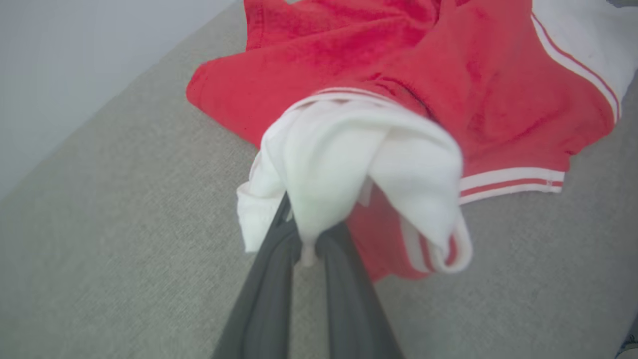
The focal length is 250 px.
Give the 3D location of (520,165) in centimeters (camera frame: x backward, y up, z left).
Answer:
(-16.5, 0.5, -14.3)

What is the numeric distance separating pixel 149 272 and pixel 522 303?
0.839 feet

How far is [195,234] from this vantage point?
0.184m

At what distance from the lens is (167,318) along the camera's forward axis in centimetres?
16.2

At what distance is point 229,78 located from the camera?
20.7 centimetres

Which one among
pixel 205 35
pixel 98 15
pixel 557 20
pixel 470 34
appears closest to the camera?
pixel 470 34

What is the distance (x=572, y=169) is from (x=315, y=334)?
214mm

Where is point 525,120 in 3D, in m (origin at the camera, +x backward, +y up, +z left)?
(-0.172, 0.038, -0.153)

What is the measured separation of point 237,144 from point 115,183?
125mm

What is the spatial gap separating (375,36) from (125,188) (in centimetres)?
26.6

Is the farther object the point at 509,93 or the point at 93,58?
the point at 93,58

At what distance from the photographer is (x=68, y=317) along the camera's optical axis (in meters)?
0.175

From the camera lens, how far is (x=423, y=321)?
0.475 ft

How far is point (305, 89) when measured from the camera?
0.656ft

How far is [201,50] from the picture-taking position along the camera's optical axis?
290 mm

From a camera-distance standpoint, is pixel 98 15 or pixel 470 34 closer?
pixel 470 34

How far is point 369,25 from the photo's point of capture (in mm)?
214

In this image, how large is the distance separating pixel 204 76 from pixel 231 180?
0.319 ft

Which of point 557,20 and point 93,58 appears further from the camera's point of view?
point 93,58

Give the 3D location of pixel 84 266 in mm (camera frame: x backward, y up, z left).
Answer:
(-191, -78, 192)

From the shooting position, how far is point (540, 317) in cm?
13.8

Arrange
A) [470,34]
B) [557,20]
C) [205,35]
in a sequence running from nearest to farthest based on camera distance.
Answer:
1. [470,34]
2. [557,20]
3. [205,35]

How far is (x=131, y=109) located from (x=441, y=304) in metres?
0.350
